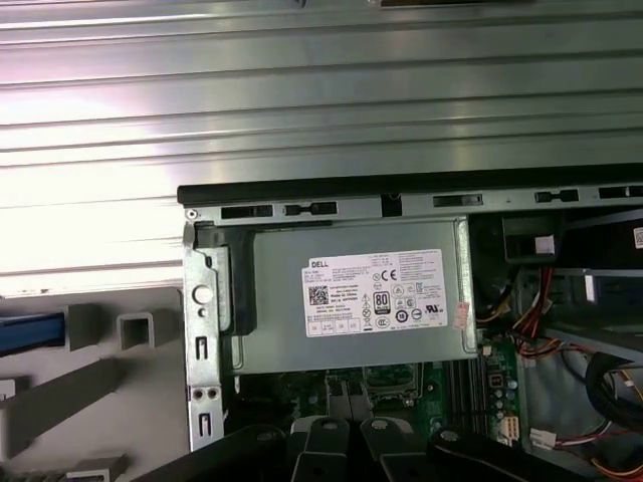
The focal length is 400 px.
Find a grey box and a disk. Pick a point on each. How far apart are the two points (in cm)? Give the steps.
Grey box: at (361, 301), depth ≈ 21.7 cm
Disk: at (29, 332), depth ≈ 28.9 cm
Offset in the image plane ≈ 23.9 cm
Depth offset = 28.9 - 21.7 = 7.2 cm
Distance = sqrt(offset in the image plane^2 + depth offset^2) = sqrt(23.9^2 + 7.2^2) = 25.0 cm
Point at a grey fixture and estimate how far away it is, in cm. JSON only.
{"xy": [90, 381], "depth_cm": 32.0}
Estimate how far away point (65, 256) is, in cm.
37.0
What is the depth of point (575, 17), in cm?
39.5
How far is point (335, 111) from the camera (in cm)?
38.4
